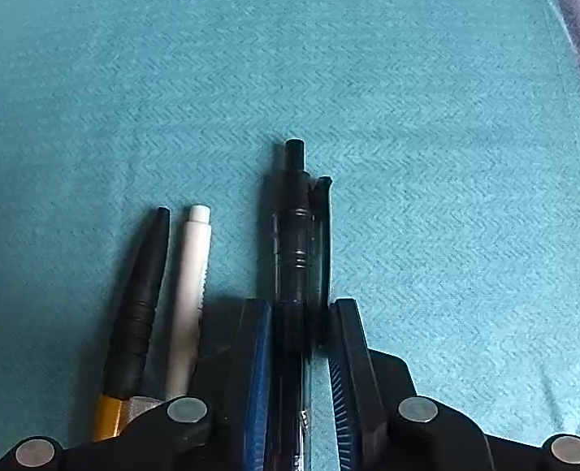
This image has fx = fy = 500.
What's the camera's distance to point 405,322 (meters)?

0.131 meters

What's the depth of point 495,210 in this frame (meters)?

0.138 meters

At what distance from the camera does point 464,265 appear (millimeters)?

134 millimeters

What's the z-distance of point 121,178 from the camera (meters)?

0.145 meters

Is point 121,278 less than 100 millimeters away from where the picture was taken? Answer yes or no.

no

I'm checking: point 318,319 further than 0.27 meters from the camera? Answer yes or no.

no

